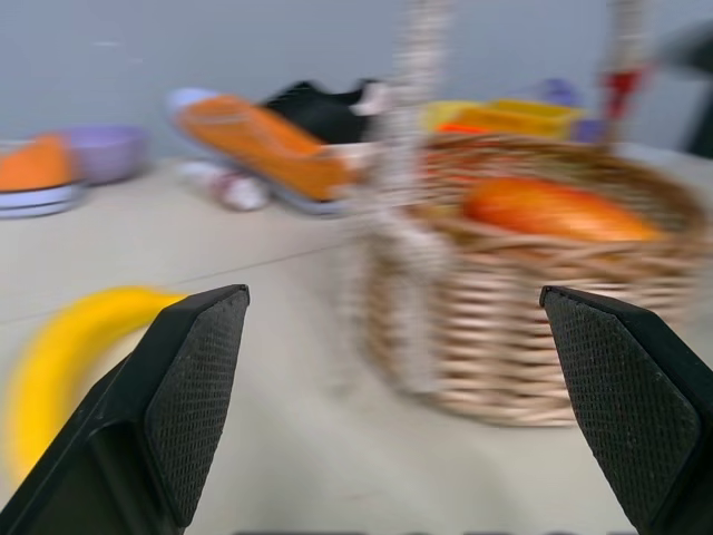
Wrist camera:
**Question:** Distance, the point at (462, 264) to the point at (15, 465) in m? Answer in a sentence.
**Answer:** distance from the point at (462, 264) to the point at (15, 465) is roughly 0.208 m

**Question:** Given the point at (608, 326) and the point at (30, 215), return the one closer to the camera. Answer in a sentence.
**Answer:** Between the point at (30, 215) and the point at (608, 326), the nearer to the camera turns out to be the point at (608, 326).

**Question:** Which sits closer to the camera, the point at (671, 344) or the point at (462, 264), in this frame? Answer in a sentence.
**Answer:** Between the point at (671, 344) and the point at (462, 264), the lens is nearest to the point at (671, 344).

**Question:** Depth of the point at (15, 465) from the viewer in m? Answer in a sentence.
**Answer:** The photo places the point at (15, 465) at a depth of 0.183 m.

